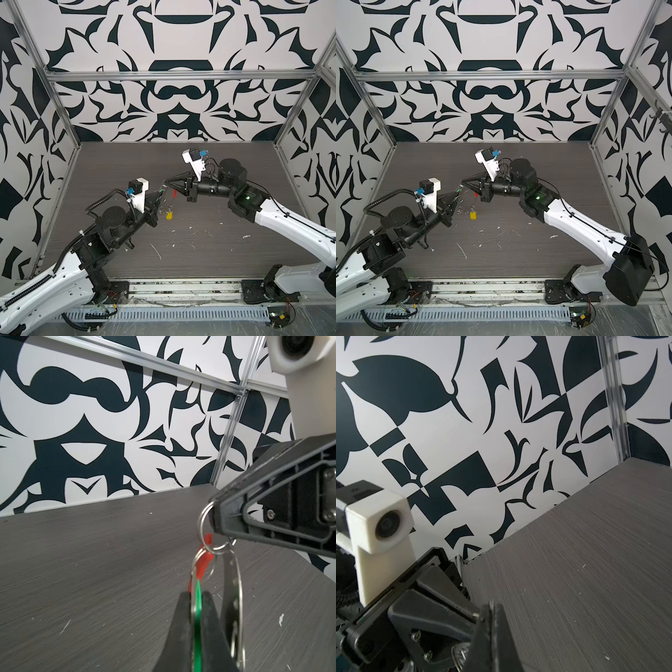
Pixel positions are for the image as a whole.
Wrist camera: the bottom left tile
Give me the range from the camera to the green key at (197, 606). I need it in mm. The depth is 82 mm.
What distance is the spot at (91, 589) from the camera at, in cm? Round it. 42 cm from the camera.
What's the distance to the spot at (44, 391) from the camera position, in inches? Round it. 19 in from the camera.
